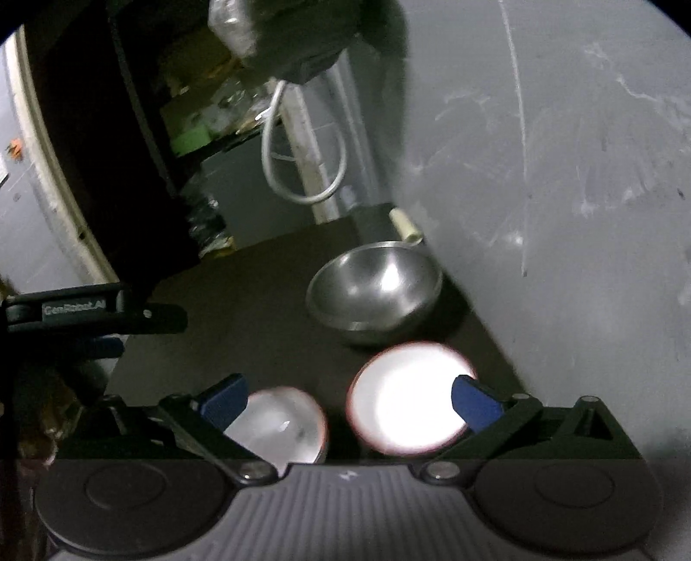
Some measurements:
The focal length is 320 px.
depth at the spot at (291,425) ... 237 mm.
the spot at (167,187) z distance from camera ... 1413 mm.
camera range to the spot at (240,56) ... 312 mm.
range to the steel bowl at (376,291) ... 330 mm.
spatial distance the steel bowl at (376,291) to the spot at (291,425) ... 160 mm.
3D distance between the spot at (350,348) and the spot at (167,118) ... 2042 mm.
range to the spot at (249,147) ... 993 mm.
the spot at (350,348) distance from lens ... 306 mm.
